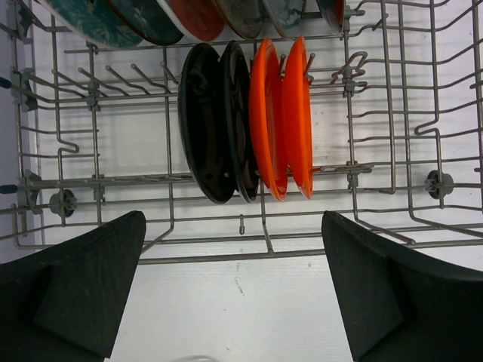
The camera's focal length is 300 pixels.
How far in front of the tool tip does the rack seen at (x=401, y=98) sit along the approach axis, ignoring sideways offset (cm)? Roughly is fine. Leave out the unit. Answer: 24
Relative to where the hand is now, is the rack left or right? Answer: right
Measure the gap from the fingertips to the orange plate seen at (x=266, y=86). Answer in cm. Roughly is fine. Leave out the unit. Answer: 12
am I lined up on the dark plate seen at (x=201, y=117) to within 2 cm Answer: no
